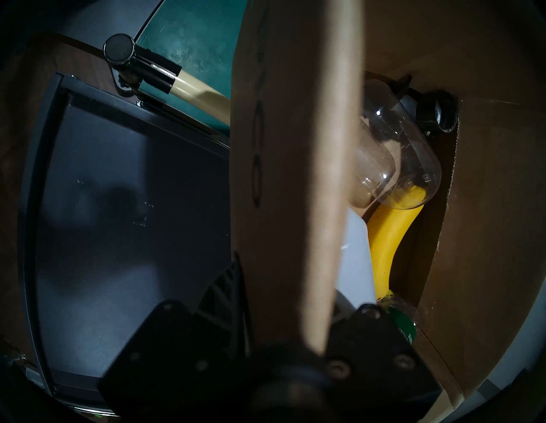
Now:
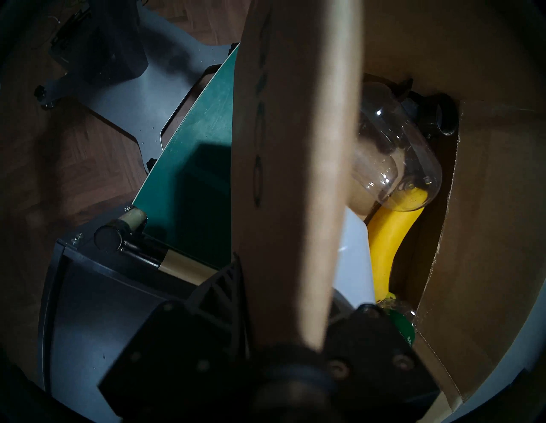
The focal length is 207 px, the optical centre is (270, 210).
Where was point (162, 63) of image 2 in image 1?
out of view
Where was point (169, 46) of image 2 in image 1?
out of view
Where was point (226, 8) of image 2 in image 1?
out of view
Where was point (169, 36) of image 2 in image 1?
out of view
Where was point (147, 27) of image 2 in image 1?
out of view
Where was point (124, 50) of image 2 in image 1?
out of view
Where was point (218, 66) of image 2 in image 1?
out of view
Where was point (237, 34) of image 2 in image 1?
out of view
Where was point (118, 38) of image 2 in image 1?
out of view
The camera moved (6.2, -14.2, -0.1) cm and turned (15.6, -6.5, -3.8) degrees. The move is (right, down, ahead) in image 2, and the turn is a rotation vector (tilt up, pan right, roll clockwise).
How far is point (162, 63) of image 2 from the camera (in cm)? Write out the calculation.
In image 1: out of view, so can't triangulate
Depth by eye ≈ 83.1 cm
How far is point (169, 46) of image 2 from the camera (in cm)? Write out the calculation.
In image 1: out of view, so can't triangulate
Depth by eye ≈ 82.4 cm
